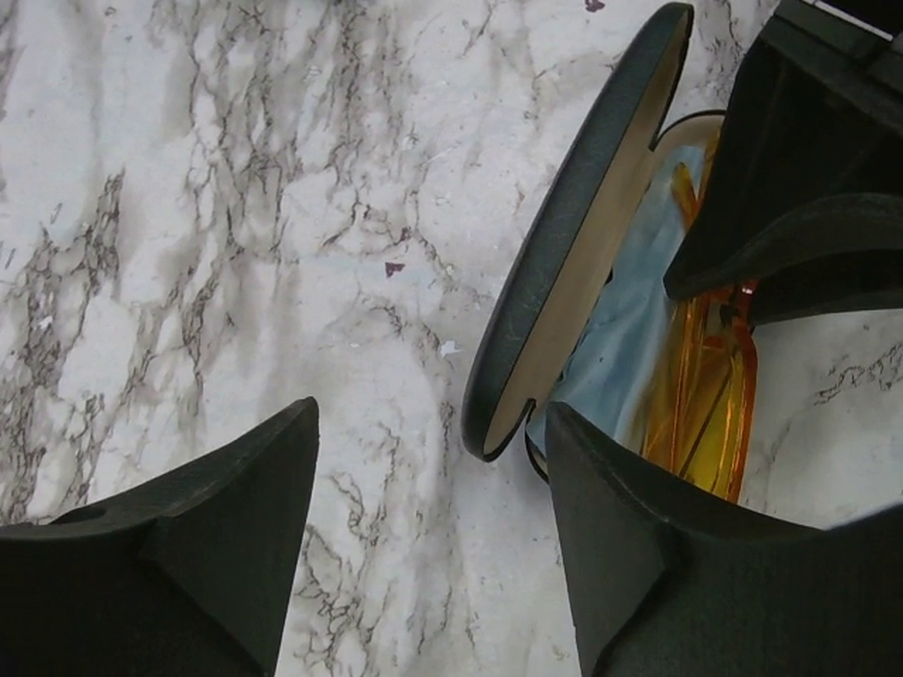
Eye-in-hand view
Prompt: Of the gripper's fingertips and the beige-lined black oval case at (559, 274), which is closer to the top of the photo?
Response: the beige-lined black oval case at (559, 274)

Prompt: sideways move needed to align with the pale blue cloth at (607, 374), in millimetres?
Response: 63mm to the right

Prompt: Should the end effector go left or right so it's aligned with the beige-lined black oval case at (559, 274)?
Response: right

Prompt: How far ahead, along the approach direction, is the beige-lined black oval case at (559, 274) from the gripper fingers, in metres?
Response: about 0.034m

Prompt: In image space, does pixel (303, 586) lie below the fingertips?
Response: yep

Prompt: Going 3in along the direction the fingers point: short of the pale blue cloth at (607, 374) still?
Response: nope

